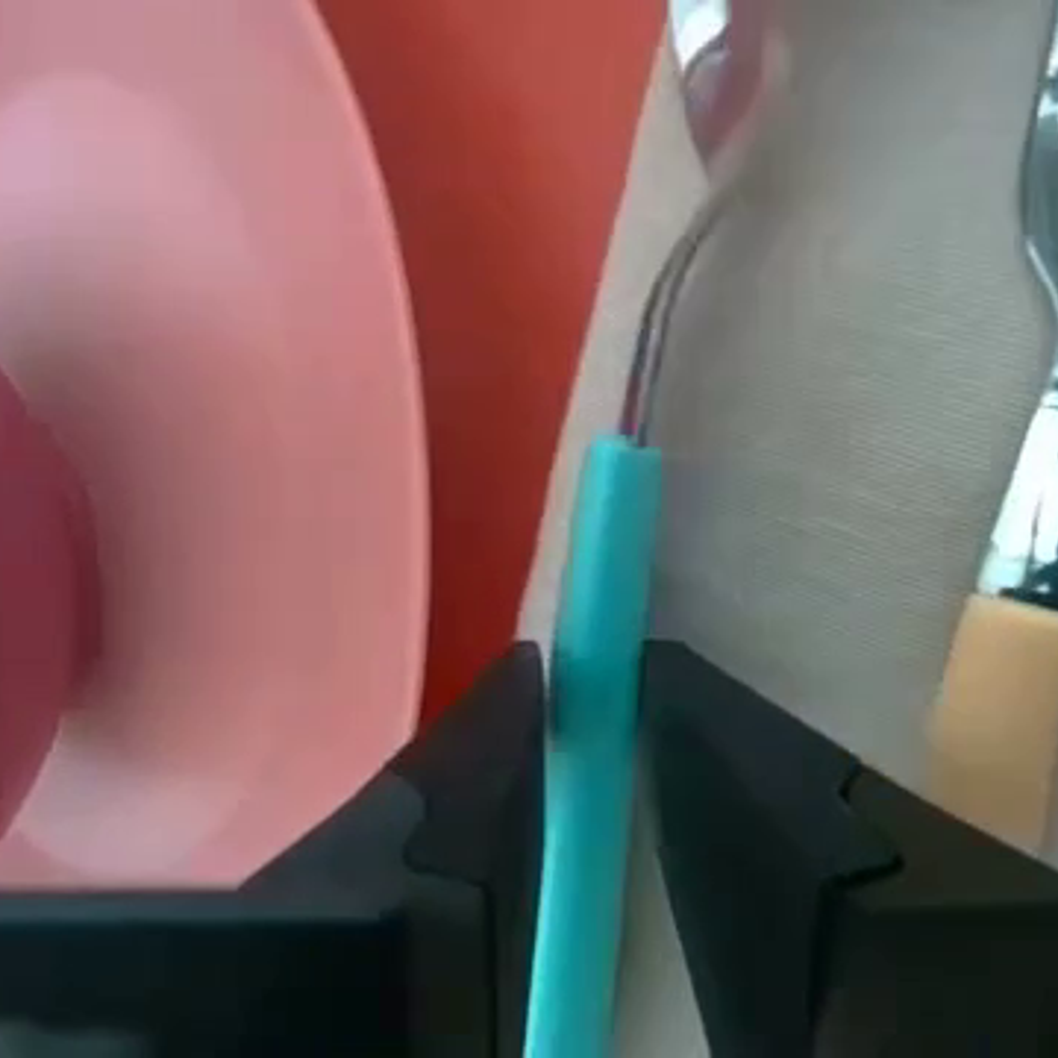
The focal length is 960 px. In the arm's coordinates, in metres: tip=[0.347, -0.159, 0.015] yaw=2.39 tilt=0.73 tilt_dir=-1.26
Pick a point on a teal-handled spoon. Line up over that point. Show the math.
Teal-handled spoon: pixel (615, 501)
Spot straight below the gripper: (609, 687)
Error right in the picture ≈ 0.002 m
Error up in the picture ≈ 0.021 m
Picture right, in the arm's axes = (cos(yaw), sin(yaw)) = (cos(2.39), sin(2.39)) = (-0.731, 0.683)
Picture up, in the arm's axes = (-sin(yaw), cos(yaw)) = (-0.683, -0.731)
Move = error right * picture right + error up * picture up = 0.002 * (-0.731, 0.683) + 0.021 * (-0.683, -0.731) = (-0.016, -0.014) m
New position = tip + move = (0.347, -0.159) + (-0.016, -0.014) = (0.331, -0.173) m
Length of the move = sqrt((-0.016)^2 + (-0.014)^2) = 0.021 m
Already lined up (within 0.02 m)? 0.021 >= 0.02, so no
